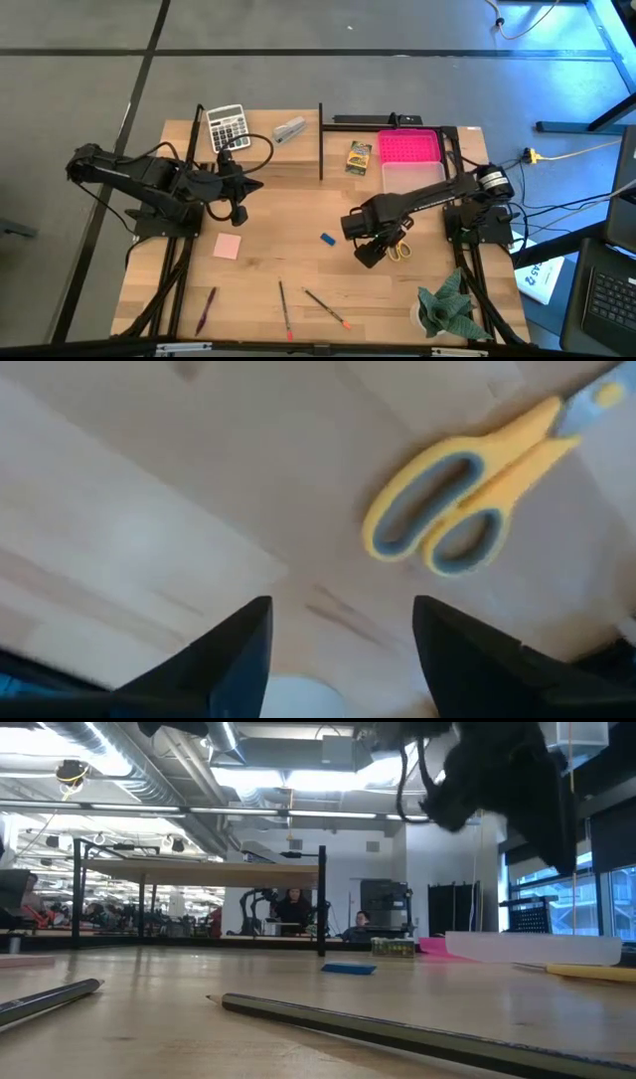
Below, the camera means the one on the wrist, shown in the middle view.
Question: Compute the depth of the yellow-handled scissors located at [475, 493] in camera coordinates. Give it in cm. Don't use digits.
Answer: Seventeen centimetres.

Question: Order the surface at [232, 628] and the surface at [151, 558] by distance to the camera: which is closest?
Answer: The surface at [232, 628].

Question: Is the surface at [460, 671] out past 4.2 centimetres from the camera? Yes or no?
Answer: Yes.

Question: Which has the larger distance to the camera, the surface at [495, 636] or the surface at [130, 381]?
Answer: The surface at [130, 381].

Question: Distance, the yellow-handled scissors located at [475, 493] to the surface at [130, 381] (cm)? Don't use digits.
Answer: Fifteen centimetres.

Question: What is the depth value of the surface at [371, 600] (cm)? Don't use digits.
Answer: Twenty-two centimetres.

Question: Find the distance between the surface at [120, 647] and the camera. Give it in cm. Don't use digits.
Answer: Twenty-five centimetres.

